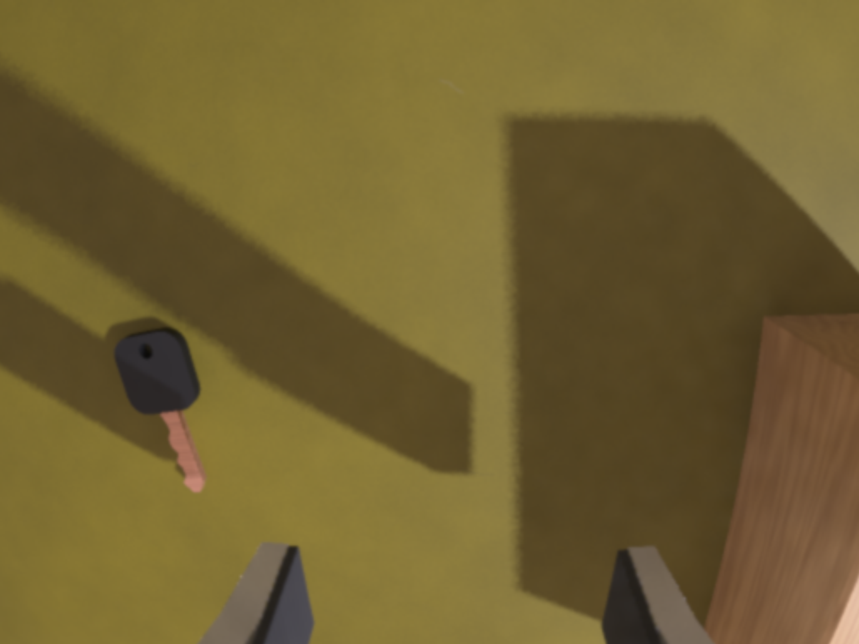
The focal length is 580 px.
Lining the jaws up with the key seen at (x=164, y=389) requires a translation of 7.0 cm left and 3.3 cm up.
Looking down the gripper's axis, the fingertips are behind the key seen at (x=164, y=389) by 2.8 cm.
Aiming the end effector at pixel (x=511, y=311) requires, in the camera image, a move up.
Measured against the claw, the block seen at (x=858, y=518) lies right.
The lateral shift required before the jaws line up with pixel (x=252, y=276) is 4.4 cm left.
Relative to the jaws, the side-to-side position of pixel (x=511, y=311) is 1.2 cm right.
